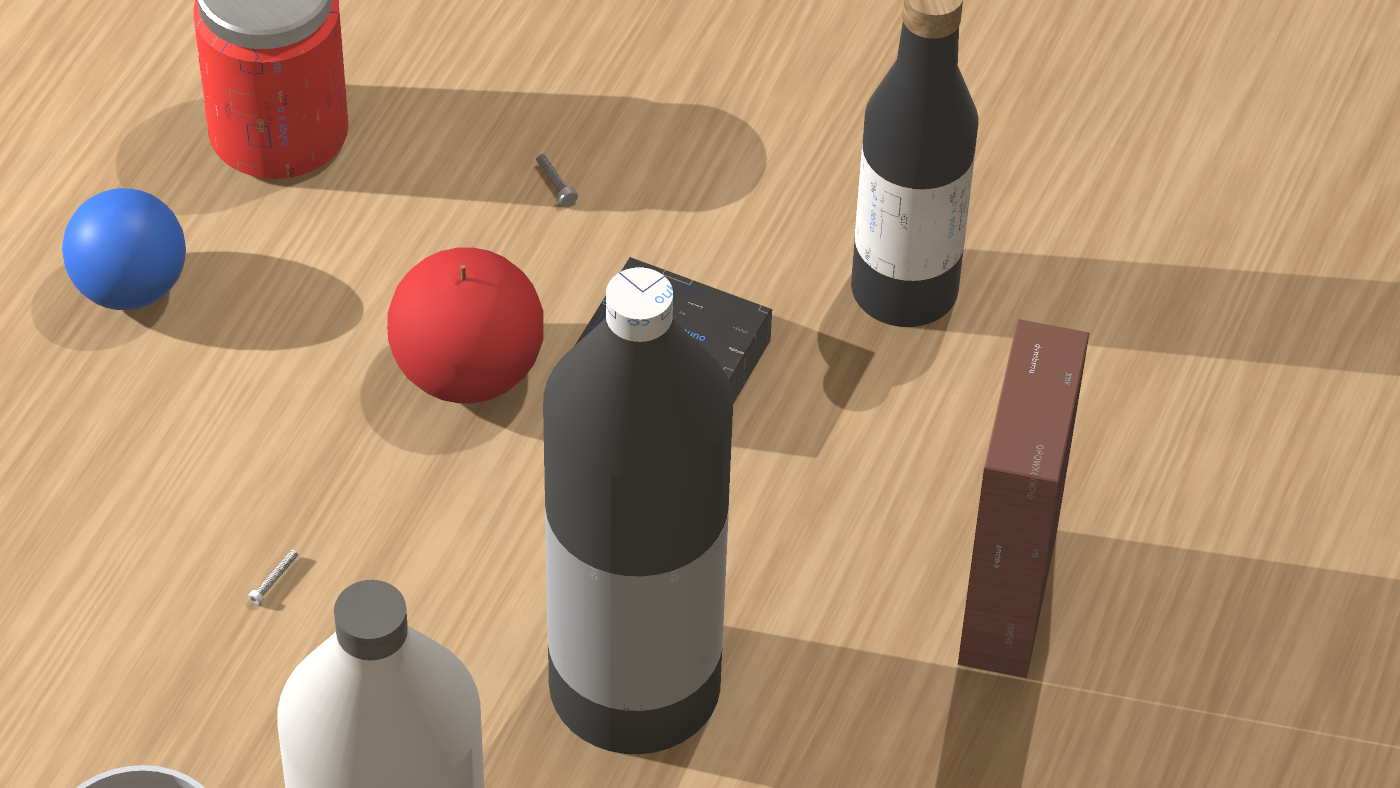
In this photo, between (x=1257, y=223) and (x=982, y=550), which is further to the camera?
(x=1257, y=223)

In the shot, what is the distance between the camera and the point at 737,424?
2.005m

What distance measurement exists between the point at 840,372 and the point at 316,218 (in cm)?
31.1

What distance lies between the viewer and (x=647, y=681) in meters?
1.822

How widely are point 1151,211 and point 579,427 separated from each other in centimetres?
53.0

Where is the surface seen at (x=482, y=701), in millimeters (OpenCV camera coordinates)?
(-111, 156, 1891)

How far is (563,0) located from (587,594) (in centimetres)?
53.6

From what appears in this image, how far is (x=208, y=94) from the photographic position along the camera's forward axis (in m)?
2.071

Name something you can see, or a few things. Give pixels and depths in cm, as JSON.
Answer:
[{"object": "ball", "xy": [124, 249], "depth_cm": 199.5}, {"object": "bolt", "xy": [564, 191], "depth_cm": 209.0}]

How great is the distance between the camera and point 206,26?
6.669ft

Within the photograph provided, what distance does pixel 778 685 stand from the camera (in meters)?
1.901

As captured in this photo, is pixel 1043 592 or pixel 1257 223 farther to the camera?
pixel 1257 223

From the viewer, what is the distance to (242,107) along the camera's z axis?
2.055 m

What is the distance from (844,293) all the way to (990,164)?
0.130 metres

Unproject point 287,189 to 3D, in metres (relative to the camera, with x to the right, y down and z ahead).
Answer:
(-0.233, -0.116, 2.101)

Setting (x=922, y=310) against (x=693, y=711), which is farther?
(x=922, y=310)

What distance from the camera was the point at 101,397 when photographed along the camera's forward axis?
2.007m

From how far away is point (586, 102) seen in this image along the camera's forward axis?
2.147 m
